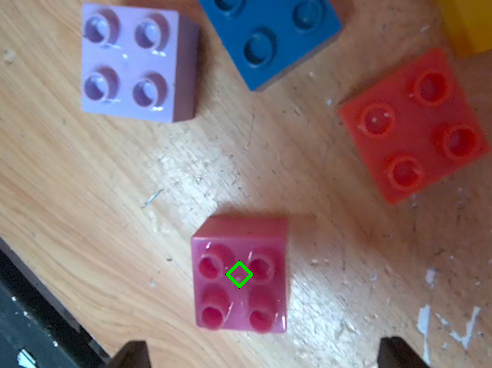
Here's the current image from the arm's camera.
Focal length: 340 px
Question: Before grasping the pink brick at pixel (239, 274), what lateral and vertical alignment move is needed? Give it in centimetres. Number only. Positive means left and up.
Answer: [0.9, 1.0]

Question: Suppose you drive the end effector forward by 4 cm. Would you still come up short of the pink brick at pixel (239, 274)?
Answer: No

